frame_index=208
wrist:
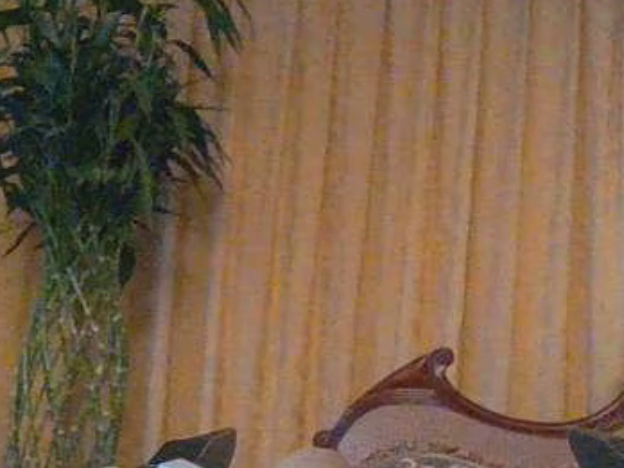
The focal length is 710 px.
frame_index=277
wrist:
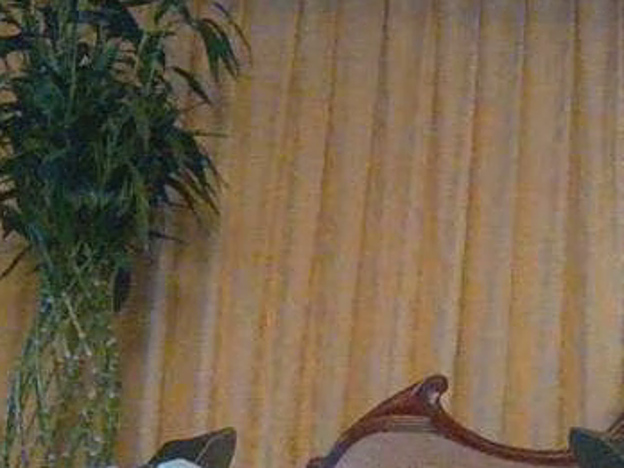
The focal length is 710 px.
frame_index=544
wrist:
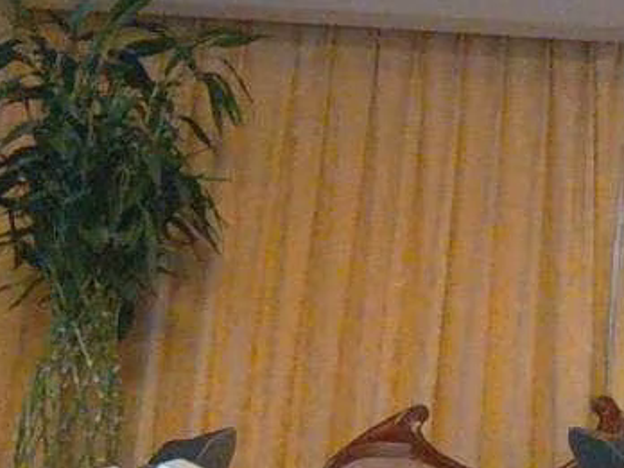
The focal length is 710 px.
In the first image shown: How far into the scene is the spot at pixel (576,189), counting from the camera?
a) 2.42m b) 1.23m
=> a
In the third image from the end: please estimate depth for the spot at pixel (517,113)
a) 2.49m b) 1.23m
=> a
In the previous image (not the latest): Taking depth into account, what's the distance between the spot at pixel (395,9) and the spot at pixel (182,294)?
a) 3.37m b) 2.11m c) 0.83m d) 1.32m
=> d
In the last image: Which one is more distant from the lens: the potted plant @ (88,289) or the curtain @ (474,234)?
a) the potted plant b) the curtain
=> b
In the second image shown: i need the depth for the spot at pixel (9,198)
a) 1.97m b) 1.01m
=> a
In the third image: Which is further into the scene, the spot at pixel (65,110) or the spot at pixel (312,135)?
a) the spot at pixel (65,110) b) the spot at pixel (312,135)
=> b
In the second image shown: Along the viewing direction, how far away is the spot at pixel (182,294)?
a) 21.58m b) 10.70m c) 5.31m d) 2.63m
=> d
